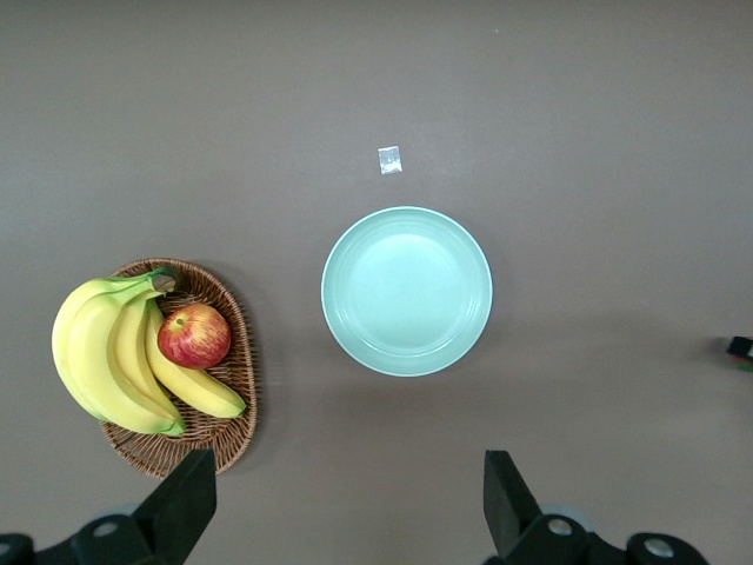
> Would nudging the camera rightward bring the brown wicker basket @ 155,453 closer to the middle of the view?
no
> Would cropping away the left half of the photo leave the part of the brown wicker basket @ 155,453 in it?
no
